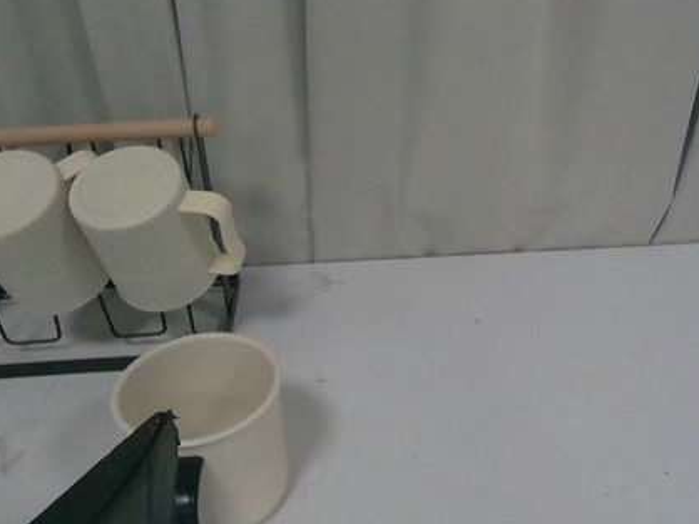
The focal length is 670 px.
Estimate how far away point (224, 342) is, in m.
0.411
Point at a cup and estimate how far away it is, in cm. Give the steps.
Pixel: (218, 379)
Edges: (159, 346), (283, 491)
Size in pixels = √((283 − 159)² + (491 − 346)²) = 191 px
True size ≈ 11.5 cm
Distance = focal length × true size ÷ size in pixels = 670 × 11.5 ÷ 191 = 40.3 cm
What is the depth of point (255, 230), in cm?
61.8
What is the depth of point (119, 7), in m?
0.478
